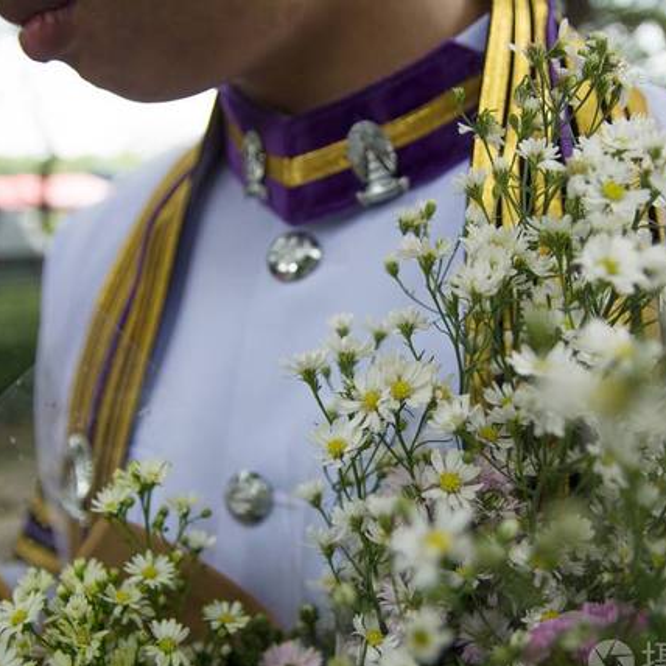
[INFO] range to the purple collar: 75.9 centimetres.
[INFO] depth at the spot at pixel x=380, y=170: 74.6 centimetres.
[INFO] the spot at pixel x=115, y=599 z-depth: 57.5 centimetres.
